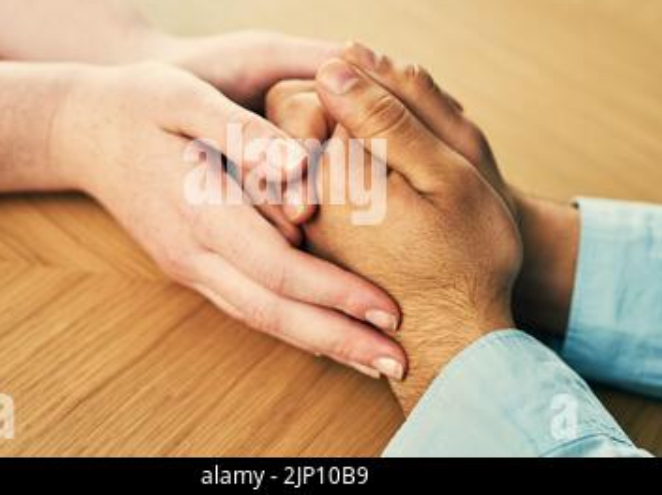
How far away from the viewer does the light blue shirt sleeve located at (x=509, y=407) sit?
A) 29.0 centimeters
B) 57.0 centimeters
B
